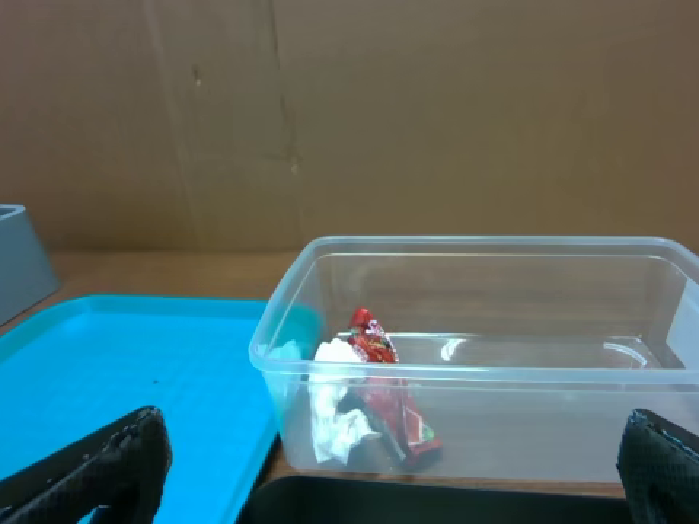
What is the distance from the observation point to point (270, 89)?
56.2cm

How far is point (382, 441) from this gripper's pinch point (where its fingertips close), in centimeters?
20.8

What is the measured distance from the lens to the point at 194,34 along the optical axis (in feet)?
1.798

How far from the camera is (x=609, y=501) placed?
22.0 cm

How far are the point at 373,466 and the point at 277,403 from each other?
0.075 m

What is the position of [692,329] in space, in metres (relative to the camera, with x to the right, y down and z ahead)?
(0.253, 0.050, 0.325)

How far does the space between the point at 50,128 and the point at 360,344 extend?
523 millimetres

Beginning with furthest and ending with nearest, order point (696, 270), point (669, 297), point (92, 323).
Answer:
point (92, 323) → point (669, 297) → point (696, 270)

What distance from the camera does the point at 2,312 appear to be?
0.525 metres

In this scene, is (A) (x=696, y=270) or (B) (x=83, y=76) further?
(B) (x=83, y=76)

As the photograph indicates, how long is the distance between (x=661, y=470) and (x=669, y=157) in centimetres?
56.9

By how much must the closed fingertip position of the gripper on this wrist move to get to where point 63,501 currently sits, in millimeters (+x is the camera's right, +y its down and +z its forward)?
(-49, -1, -24)

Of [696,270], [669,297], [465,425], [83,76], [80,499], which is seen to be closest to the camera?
[80,499]

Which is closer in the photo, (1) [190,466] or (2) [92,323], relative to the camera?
(1) [190,466]

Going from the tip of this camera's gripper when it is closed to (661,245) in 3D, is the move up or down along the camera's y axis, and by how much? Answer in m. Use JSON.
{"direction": "up", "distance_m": 0.048}

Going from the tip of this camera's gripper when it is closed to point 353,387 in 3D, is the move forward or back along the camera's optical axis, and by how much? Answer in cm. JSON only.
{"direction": "forward", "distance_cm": 17.3}

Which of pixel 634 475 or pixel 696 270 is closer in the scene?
pixel 634 475

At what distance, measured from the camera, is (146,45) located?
1.844 ft

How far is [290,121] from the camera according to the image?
57.5 centimetres

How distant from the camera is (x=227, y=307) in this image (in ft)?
1.640

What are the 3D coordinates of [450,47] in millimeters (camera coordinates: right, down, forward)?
(112, -236, 509)

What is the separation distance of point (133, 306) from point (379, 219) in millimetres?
301

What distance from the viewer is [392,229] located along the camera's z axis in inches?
24.26

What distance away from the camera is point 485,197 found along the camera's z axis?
576 mm

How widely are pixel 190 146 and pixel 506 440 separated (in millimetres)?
511

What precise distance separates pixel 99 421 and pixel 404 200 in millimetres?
394

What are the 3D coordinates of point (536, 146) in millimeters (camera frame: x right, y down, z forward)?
(222, -137, 539)
